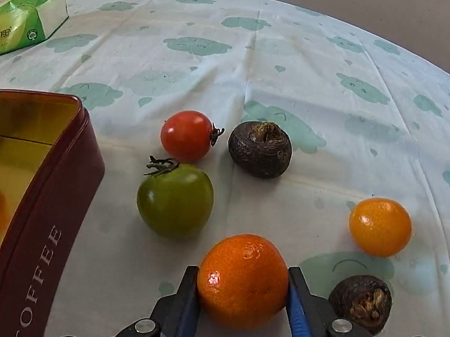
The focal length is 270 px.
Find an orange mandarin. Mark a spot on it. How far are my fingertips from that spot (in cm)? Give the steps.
Where the fingertips would meet: at (243, 275), depth ~ 13.1 cm
Orange mandarin: at (242, 282), depth ~ 9.4 cm
Forward = object depth - fingertip depth = 9.4 - 13.1 = -3.7 cm
Right of the fingertips ~ 0.0 cm
Down from the fingertips ~ -0.7 cm
Total distance = sqrt(forward**2 + right**2 + down**2) = sqrt((-3.7)**2 + 0.0**2 + (-0.7)**2) = 3.8 cm
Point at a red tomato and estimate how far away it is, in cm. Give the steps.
Position in the image: (186, 135)
Opposite edges: (170, 157), (204, 114)
Span in the image = sqrt((204 - 170)**2 + (157 - 114)**2) = 55 px
Physical span ~ 3.2 cm
Distance from the camera = focal length * physical span / span in the image = 270 * 3.2 / 55 = 15.7 cm
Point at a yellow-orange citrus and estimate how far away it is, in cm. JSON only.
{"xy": [380, 227], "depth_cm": 13.4}
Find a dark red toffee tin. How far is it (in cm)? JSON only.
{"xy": [39, 214], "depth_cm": 8.8}
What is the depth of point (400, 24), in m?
0.52
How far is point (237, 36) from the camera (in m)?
0.27
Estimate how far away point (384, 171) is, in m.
0.20
